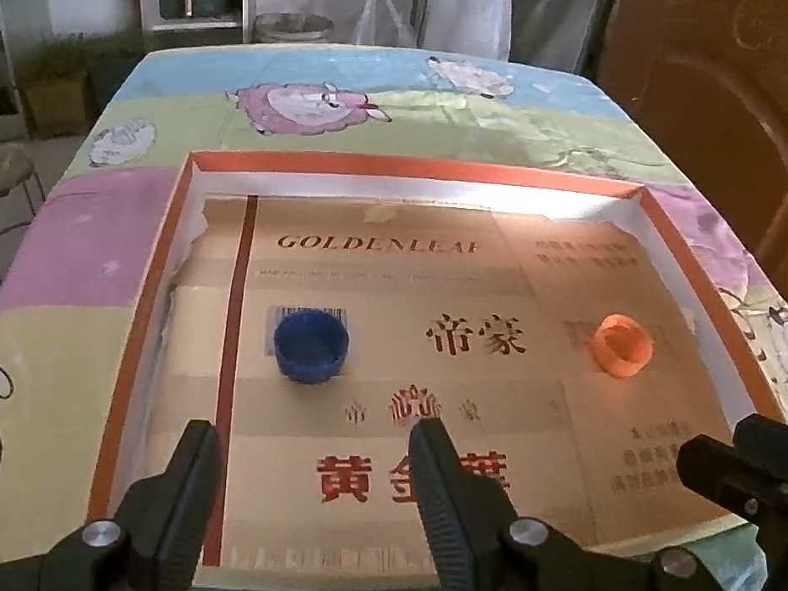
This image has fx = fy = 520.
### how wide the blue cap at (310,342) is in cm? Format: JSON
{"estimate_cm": 3.1}

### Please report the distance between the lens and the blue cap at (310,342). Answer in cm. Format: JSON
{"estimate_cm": 21.4}

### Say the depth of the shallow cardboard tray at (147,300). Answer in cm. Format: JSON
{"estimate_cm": 21.4}

